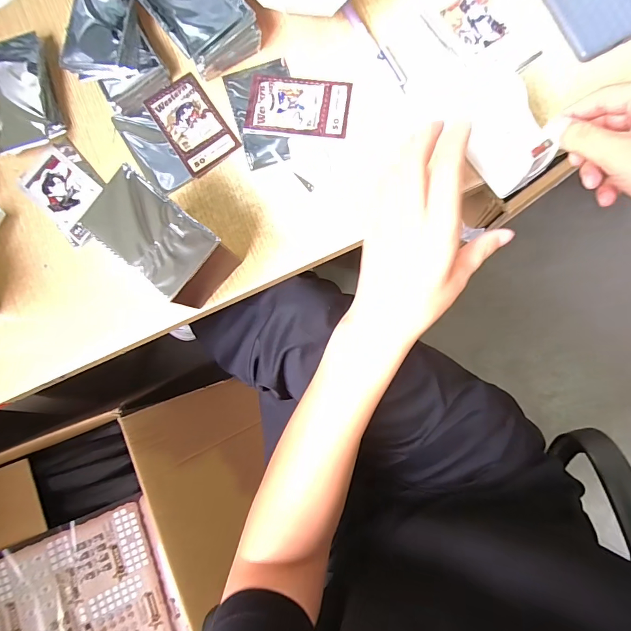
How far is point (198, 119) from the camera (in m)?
0.408
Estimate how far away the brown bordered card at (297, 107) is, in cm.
39.7
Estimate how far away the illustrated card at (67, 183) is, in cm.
41.7
